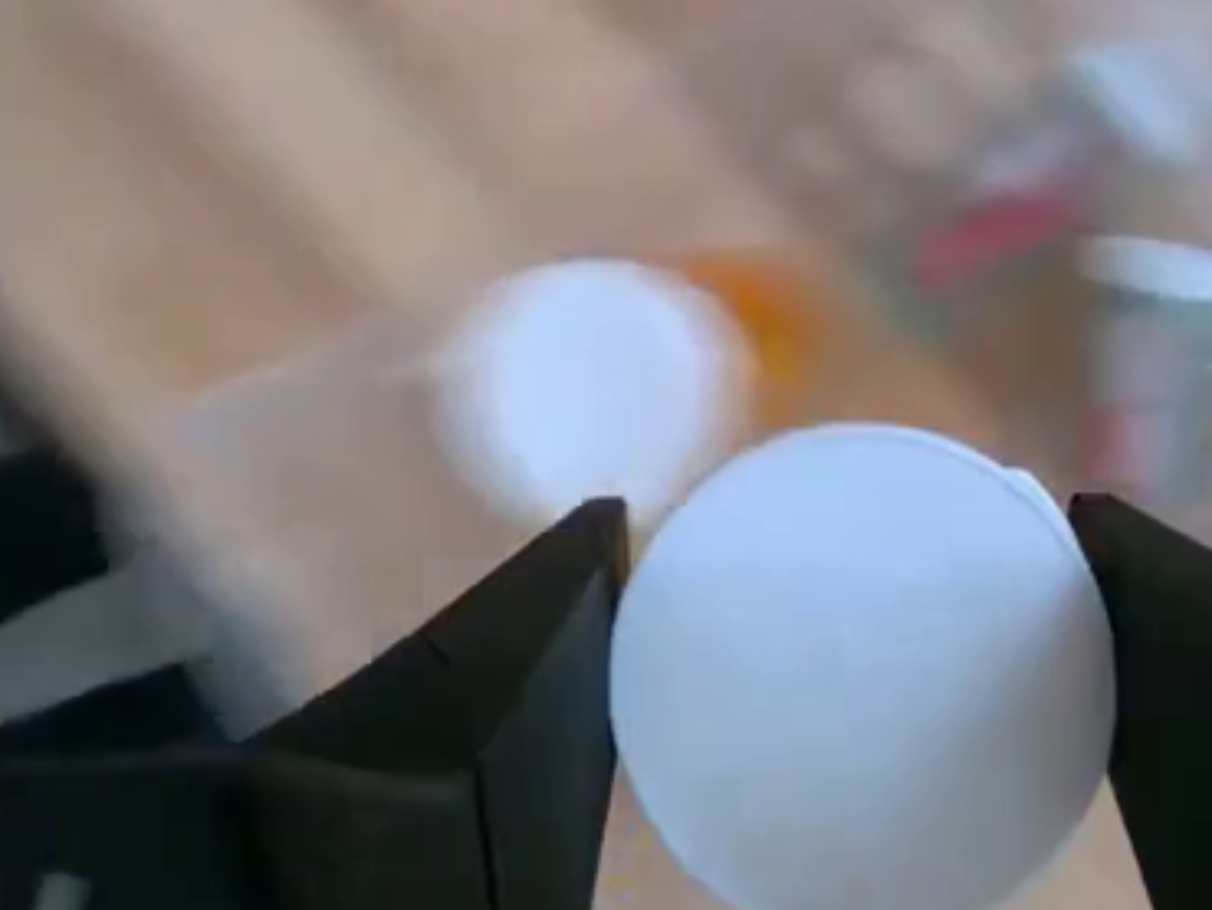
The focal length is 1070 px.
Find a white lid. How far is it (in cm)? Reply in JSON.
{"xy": [858, 684], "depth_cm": 8.7}
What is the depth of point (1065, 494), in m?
0.225
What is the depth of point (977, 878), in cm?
8.5
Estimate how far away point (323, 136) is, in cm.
25.6
